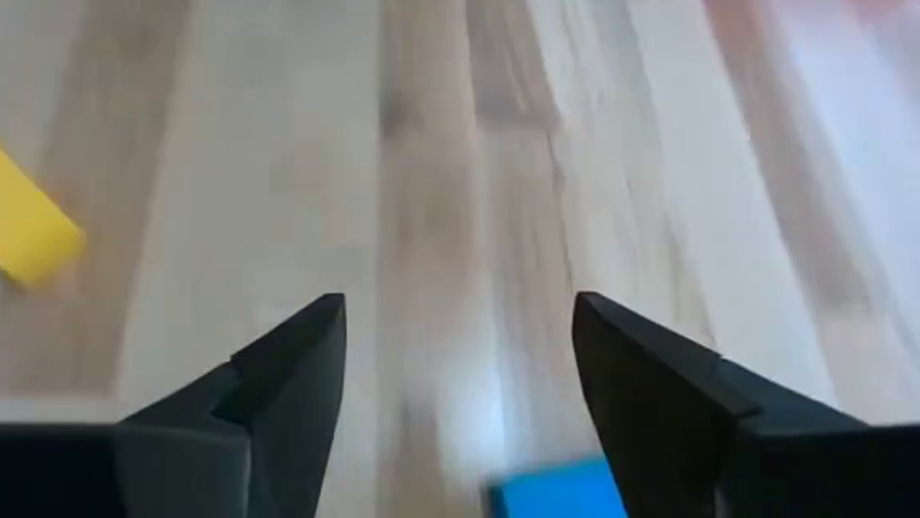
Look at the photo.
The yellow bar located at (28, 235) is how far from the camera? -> approximately 17.7 centimeters
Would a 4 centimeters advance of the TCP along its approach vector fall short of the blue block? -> no
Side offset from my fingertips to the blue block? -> right 3.8 centimeters
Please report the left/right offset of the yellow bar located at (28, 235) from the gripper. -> left 13.9 centimeters
